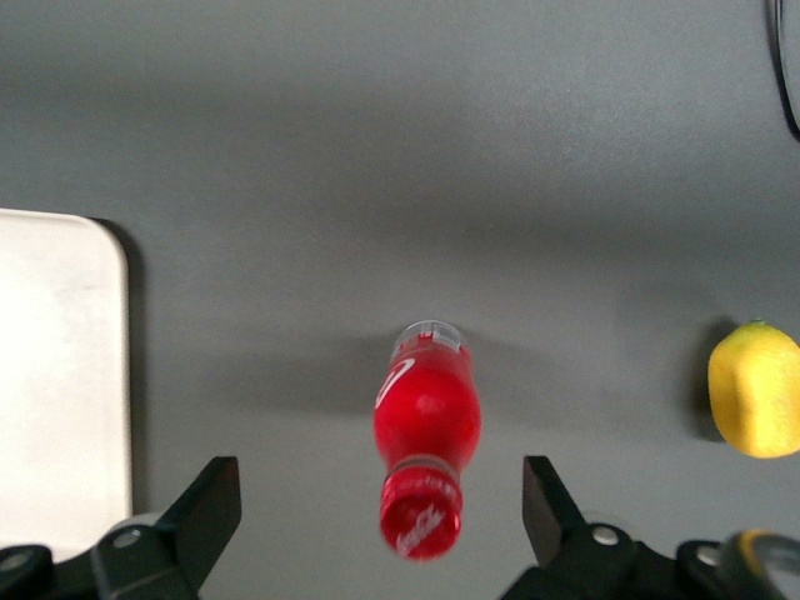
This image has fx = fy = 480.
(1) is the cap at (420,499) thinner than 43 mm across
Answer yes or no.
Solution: yes
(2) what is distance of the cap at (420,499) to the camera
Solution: 152 mm
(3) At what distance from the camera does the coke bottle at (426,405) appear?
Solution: 203 mm
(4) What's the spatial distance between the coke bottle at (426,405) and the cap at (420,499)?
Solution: 54 mm
